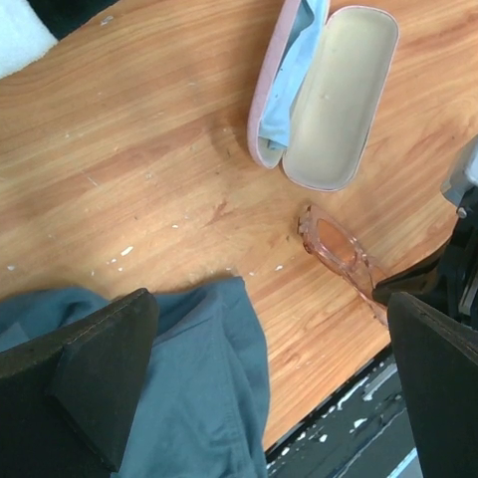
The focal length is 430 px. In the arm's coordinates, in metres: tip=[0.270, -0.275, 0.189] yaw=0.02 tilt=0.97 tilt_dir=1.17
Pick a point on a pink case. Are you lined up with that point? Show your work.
Pink case: pixel (336, 104)
Going straight down, the gripper lands at: (142, 262)
Gap right in the picture ≈ 0.154 m
Gap up in the picture ≈ 0.132 m
Picture right, in the arm's axes = (cos(yaw), sin(yaw)) = (cos(0.02), sin(0.02)) = (1.000, 0.020)
Picture up, in the arm's axes = (-sin(yaw), cos(yaw)) = (-0.020, 1.000)
Move = gap right * picture right + gap up * picture up = 0.154 * (1.000, 0.020) + 0.132 * (-0.020, 1.000) = (0.151, 0.135) m
Target = tip + move = (0.270, -0.275) + (0.151, 0.135) = (0.421, -0.140) m
Length of the move = sqrt(0.151^2 + 0.135^2) = 0.203 m
Lined up (within 0.02 m)? 0.203 >= 0.02, so no
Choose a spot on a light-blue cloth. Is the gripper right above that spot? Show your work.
Light-blue cloth: pixel (274, 129)
Going straight down, the gripper lands at: (142, 262)
Gap right in the picture ≈ 0.086 m
Gap up in the picture ≈ 0.098 m
Picture right, in the arm's axes = (cos(yaw), sin(yaw)) = (cos(0.02), sin(0.02)) = (1.000, 0.020)
Picture up, in the arm's axes = (-sin(yaw), cos(yaw)) = (-0.020, 1.000)
Move = gap right * picture right + gap up * picture up = 0.086 * (1.000, 0.020) + 0.098 * (-0.020, 1.000) = (0.084, 0.100) m
Target = tip + move = (0.270, -0.275) + (0.084, 0.100) = (0.354, -0.175) m
Length of the move = sqrt(0.084^2 + 0.100^2) = 0.131 m
Lined up (within 0.02 m)? 0.131 >= 0.02, so no
